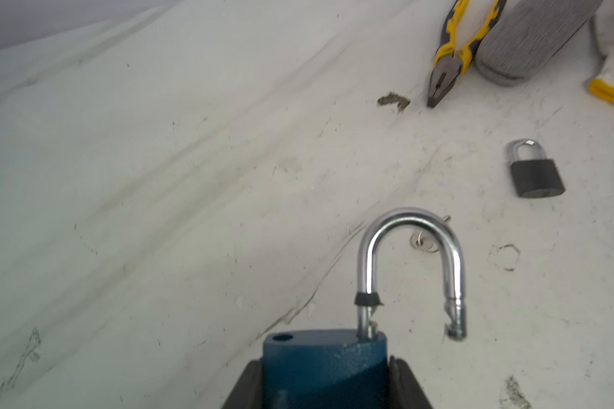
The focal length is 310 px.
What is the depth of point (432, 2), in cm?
37.6
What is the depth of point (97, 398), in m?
0.22
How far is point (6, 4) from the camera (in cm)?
42.2
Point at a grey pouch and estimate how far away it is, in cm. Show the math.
Pixel: (554, 9)
Edges: (517, 4), (561, 46)
Size in the image = √((561 − 517)² + (46 − 4)²) = 61 px
Actual size ≈ 5.9 cm
Distance = focal length × actual size ÷ size in the image = 310 × 5.9 ÷ 61 = 30.0 cm
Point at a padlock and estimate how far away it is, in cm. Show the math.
Pixel: (536, 180)
Edges: (511, 176), (554, 162)
Size in the image = √((554 − 511)² + (176 − 162)²) = 45 px
Actual size ≈ 3.5 cm
Distance = focal length × actual size ÷ size in the image = 310 × 3.5 ÷ 45 = 24.1 cm
